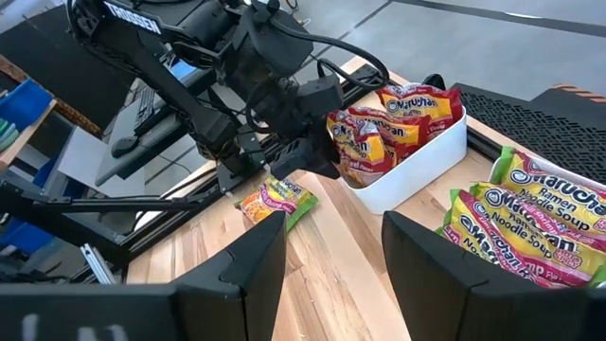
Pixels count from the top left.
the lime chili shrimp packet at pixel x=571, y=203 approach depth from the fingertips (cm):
15.6
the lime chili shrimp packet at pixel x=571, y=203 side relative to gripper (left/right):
right
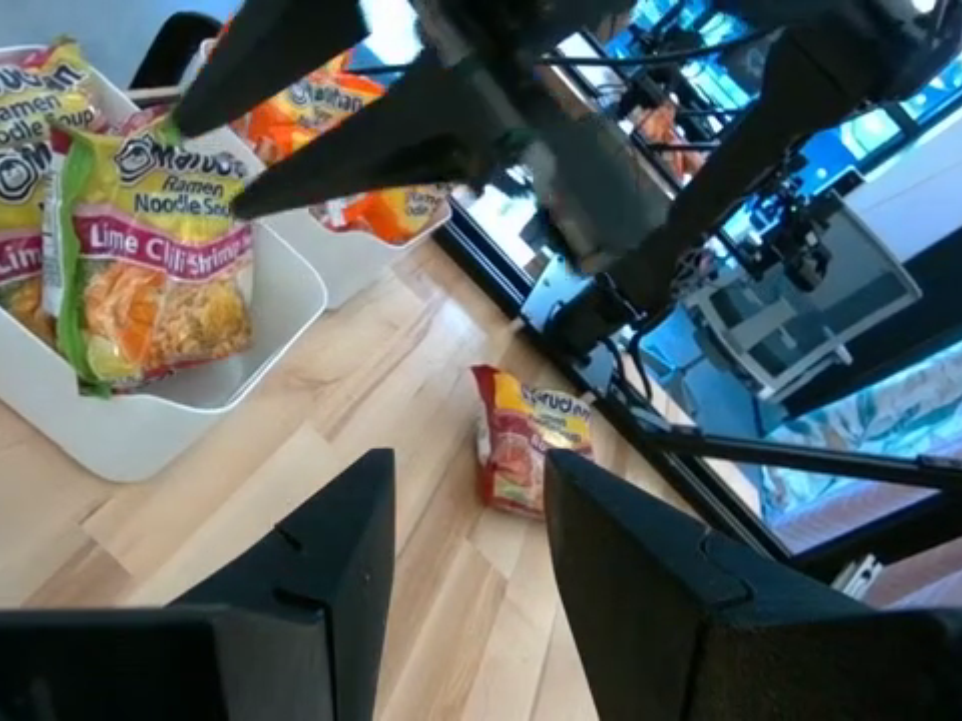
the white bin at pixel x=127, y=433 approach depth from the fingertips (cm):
16.0
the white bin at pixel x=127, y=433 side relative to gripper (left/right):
left
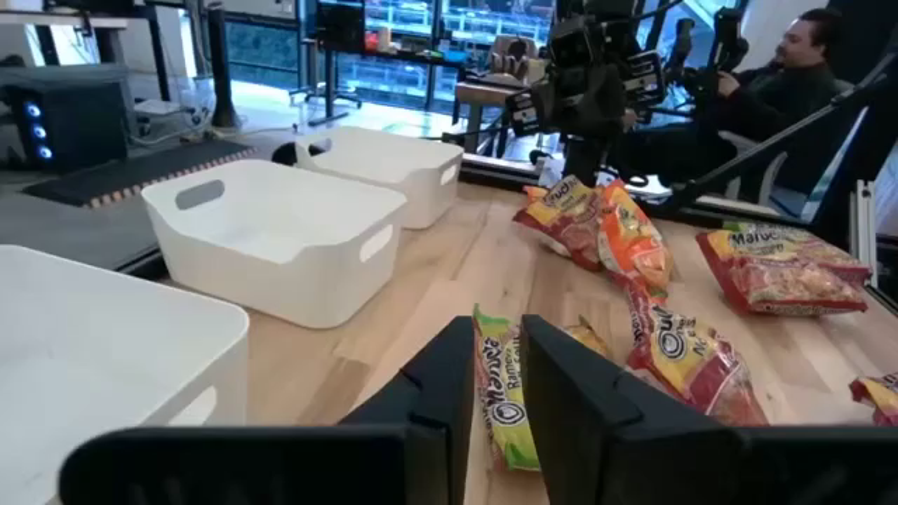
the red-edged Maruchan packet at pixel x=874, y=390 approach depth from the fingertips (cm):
16.6
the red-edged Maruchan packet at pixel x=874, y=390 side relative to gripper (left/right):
right
